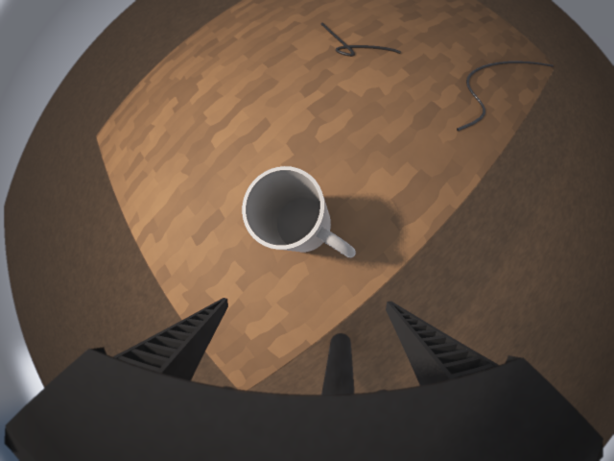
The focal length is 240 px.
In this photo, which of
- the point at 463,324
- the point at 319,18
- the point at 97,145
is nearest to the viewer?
the point at 319,18

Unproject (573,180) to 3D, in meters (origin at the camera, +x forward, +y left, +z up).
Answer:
(0.834, -1.689, 0.319)

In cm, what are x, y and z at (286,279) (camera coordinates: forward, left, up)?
(29.0, 2.5, -6.0)

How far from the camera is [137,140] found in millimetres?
358

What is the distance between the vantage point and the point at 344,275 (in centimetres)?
28.0

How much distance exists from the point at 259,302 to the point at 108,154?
443mm

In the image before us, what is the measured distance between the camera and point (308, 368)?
978 millimetres

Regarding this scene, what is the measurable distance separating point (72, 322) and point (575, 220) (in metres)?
3.745

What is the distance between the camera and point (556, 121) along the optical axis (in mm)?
879

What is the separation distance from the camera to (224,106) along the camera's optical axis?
333mm

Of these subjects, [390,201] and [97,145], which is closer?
[390,201]

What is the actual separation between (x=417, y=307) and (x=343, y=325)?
33.2 centimetres

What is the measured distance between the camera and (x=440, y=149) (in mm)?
278

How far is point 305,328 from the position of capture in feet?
0.918

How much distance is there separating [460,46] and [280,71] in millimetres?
337

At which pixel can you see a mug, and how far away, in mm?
(290, 212), 294 mm

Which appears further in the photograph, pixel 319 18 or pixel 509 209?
pixel 509 209

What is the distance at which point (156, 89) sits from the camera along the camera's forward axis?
0.369 metres
